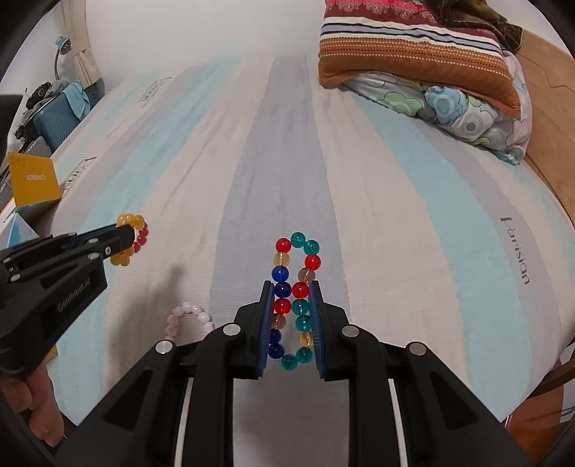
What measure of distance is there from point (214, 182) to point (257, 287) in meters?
0.186

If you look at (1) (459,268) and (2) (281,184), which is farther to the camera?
(2) (281,184)

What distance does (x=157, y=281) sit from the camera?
222 millimetres

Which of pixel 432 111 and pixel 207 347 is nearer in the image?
pixel 207 347

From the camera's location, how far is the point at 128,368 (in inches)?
6.24

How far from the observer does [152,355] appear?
0.055 metres

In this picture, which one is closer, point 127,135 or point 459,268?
point 459,268

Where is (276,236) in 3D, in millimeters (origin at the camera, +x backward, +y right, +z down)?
(-265, -20, 3)

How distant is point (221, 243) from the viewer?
0.257 meters

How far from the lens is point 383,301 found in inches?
8.62

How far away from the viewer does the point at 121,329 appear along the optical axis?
0.183 metres

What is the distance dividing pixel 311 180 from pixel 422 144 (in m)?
0.324

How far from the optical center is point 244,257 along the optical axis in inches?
9.72

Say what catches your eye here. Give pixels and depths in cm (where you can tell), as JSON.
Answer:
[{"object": "striped bed", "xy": [395, 223], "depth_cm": 28.1}, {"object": "multicolored bracelet", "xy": [293, 298]}]

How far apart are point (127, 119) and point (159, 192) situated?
0.564 meters

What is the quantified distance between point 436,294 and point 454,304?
0.031 meters

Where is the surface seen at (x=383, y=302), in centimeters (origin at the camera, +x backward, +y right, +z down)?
(-21.8, 9.8, 7.4)

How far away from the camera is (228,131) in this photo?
1.408ft
